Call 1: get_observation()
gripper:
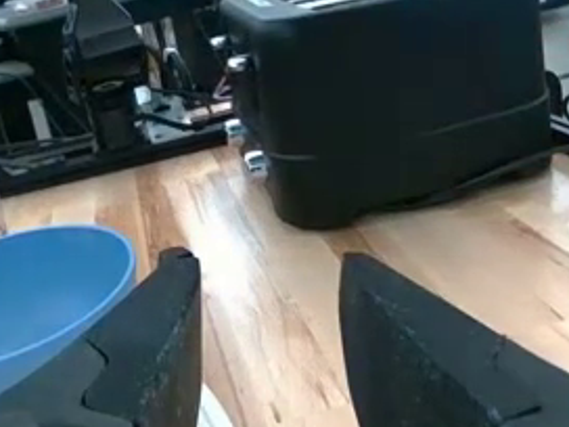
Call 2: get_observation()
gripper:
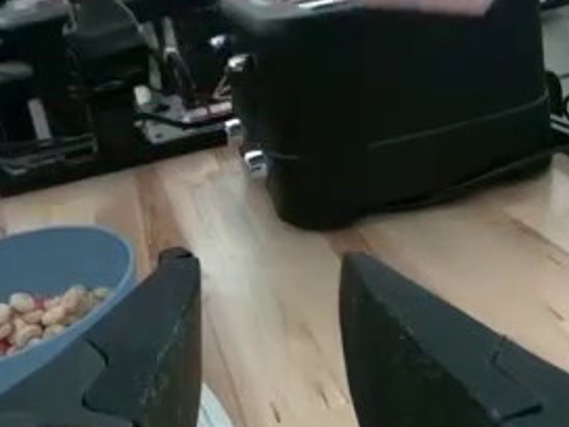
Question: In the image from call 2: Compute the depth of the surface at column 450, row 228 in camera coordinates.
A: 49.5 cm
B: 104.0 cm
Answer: A

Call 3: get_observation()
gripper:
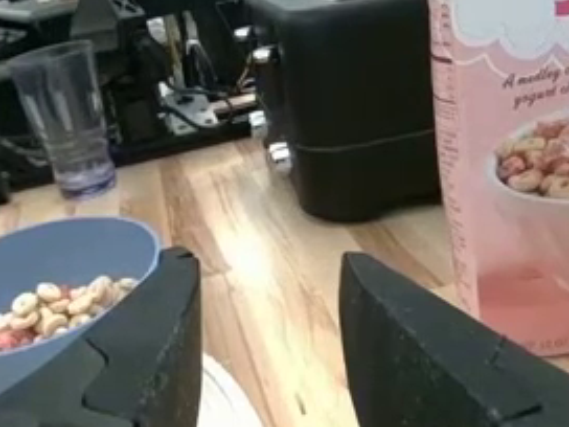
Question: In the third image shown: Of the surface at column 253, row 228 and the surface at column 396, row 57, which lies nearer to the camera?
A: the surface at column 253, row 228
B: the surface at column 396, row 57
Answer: B

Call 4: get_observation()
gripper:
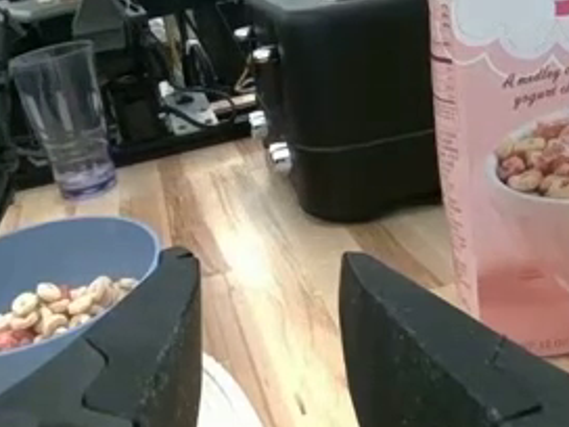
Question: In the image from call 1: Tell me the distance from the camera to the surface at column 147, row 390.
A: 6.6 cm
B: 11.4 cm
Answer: A

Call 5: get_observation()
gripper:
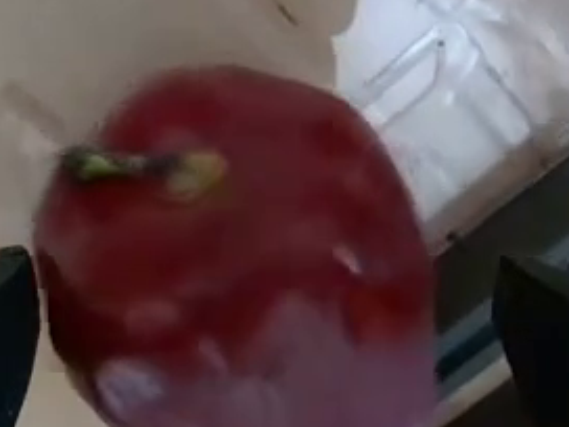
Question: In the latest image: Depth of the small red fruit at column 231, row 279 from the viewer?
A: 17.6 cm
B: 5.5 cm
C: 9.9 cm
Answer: C

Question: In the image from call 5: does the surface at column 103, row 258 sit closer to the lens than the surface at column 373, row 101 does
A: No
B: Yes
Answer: B

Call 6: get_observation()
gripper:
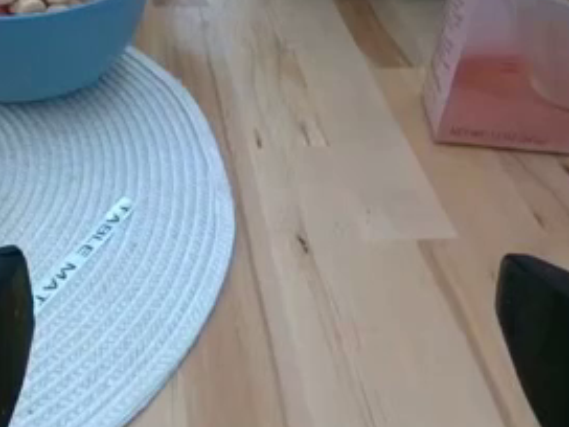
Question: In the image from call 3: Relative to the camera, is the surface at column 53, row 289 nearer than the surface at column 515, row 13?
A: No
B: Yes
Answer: A

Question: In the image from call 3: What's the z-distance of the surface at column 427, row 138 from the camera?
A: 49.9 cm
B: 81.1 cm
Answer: A

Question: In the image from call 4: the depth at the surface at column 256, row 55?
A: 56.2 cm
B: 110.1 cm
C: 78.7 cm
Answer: A

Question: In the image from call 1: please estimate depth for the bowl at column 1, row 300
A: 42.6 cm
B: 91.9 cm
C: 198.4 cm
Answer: A

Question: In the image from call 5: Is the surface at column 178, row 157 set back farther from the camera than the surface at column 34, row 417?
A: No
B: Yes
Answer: A

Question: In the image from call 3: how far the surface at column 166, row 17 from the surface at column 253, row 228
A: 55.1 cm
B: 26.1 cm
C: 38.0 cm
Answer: C

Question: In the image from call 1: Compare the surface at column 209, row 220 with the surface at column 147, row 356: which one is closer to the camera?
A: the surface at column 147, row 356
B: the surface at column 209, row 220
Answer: A

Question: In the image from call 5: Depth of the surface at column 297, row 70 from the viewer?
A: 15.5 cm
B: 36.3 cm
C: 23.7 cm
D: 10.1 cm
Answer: A

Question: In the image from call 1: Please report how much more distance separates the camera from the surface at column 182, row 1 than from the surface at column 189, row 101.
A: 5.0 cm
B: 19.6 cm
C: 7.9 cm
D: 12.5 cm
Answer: D

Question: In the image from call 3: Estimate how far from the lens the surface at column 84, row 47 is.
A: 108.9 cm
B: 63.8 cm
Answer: B

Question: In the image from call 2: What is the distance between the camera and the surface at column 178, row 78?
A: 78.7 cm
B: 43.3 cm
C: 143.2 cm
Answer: A

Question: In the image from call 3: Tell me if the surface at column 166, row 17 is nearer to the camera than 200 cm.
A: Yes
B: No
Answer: A

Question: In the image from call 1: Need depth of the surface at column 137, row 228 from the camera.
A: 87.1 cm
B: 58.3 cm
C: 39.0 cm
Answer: B

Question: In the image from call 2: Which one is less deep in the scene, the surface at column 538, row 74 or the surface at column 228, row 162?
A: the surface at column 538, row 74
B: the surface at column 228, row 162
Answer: A

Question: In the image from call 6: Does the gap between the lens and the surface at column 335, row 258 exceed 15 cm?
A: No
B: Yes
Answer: B

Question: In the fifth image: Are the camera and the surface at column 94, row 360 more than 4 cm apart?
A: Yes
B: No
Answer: A

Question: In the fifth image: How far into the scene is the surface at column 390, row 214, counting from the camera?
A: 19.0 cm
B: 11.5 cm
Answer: B

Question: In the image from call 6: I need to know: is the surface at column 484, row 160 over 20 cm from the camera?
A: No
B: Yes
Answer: B

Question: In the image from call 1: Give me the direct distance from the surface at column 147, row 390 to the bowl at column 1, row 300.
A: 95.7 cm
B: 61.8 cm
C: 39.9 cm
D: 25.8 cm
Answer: C

